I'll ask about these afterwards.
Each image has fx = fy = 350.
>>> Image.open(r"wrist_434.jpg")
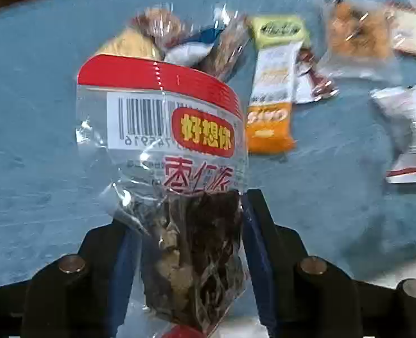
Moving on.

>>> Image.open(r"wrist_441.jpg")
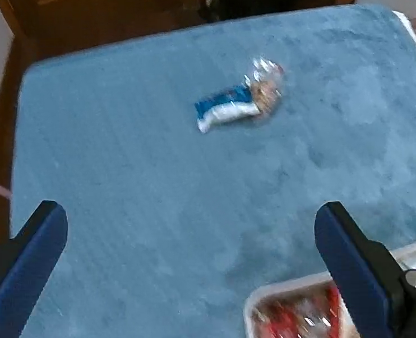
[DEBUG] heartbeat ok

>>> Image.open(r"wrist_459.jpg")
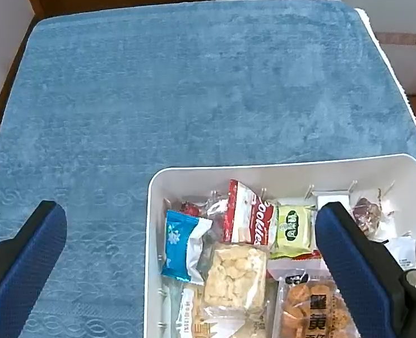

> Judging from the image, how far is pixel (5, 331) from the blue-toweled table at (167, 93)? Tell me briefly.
It's about 47.4 cm.
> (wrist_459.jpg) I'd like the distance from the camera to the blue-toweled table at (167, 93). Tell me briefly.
Somewhere near 51.4 cm.
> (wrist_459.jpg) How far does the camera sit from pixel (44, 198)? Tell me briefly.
43.3 cm, roughly.
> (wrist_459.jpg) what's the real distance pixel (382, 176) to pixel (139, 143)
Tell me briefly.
I'd say 32.8 cm.
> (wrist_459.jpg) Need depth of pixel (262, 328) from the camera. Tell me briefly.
Estimated at 32.8 cm.
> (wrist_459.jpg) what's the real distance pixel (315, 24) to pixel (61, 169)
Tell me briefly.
Close to 51.4 cm.
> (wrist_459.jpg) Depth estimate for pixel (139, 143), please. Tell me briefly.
47.3 cm from the camera.
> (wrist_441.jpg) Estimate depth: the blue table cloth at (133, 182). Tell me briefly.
Close to 41.7 cm.
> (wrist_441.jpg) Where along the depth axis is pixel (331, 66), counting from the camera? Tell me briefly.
Looks like 47.7 cm.
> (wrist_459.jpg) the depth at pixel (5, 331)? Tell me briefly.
The camera is 6.8 cm from pixel (5, 331).
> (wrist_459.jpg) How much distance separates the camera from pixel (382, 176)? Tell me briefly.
I'd say 39.7 cm.
